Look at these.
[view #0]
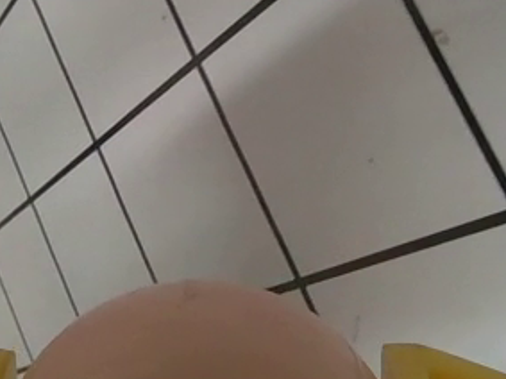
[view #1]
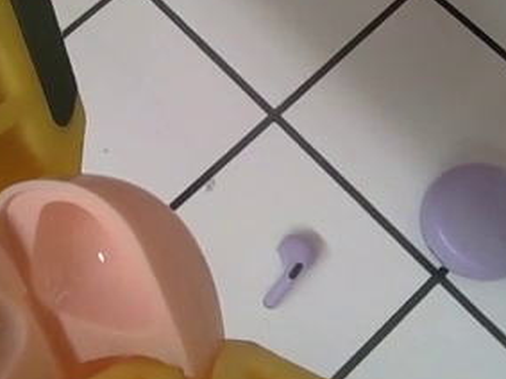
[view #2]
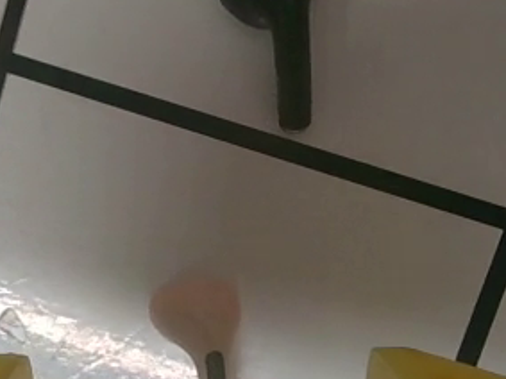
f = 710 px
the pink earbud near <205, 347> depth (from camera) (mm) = 133
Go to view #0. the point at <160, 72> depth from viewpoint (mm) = 314
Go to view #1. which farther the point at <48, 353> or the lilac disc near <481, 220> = lilac disc near <481, 220>
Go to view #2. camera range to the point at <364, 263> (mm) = 134
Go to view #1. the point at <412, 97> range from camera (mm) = 333
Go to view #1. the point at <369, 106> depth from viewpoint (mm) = 332
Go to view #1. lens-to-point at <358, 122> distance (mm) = 329
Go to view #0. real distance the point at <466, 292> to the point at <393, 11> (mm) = 92
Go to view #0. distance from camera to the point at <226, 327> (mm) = 85
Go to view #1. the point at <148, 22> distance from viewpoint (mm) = 336
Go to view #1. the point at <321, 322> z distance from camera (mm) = 308
